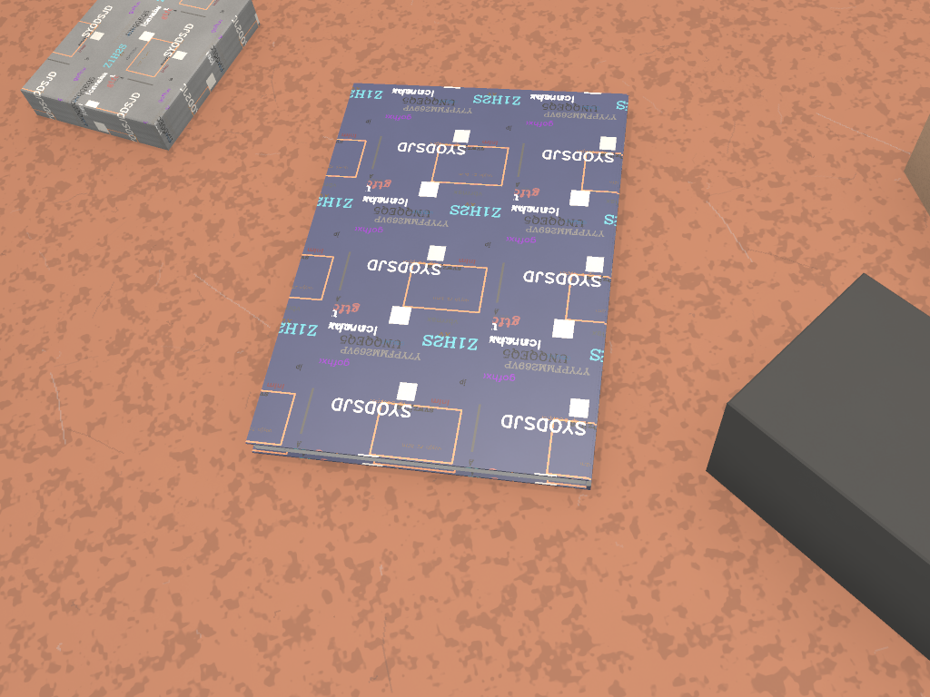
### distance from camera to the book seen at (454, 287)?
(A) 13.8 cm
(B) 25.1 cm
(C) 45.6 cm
(C) 45.6 cm

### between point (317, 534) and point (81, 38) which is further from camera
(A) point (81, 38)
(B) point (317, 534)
(A) point (81, 38)

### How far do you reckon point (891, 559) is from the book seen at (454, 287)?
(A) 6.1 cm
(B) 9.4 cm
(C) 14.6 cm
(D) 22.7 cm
(D) 22.7 cm

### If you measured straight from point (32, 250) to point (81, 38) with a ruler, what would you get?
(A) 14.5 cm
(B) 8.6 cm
(A) 14.5 cm

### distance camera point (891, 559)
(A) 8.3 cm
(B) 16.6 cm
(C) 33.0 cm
(C) 33.0 cm

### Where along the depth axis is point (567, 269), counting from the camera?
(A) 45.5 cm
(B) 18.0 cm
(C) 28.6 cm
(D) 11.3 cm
(A) 45.5 cm

